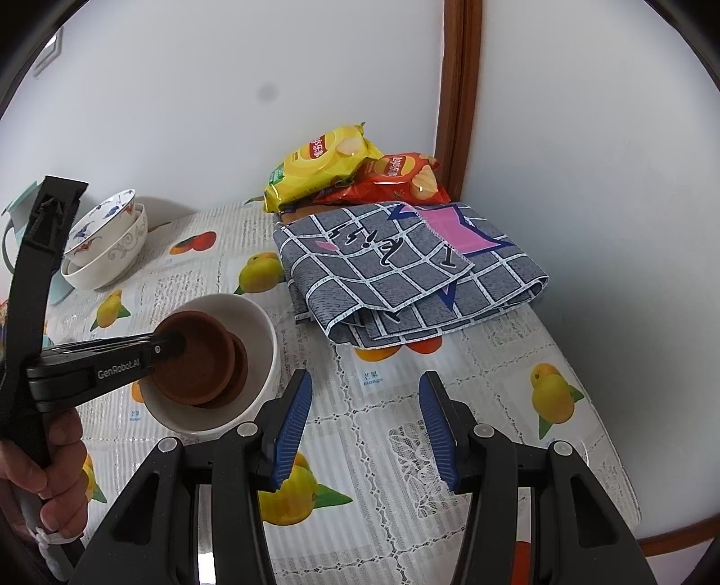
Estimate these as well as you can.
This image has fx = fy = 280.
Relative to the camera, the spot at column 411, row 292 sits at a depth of 25.3 centimeters.
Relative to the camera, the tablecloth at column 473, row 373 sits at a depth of 23.2 centimeters.
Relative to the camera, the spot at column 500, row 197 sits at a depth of 44.0 centimeters.
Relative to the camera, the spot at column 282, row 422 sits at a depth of 7.6 centimeters.
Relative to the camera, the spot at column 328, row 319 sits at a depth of 20.1 centimeters.
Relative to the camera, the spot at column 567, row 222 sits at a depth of 30.8 centimeters.
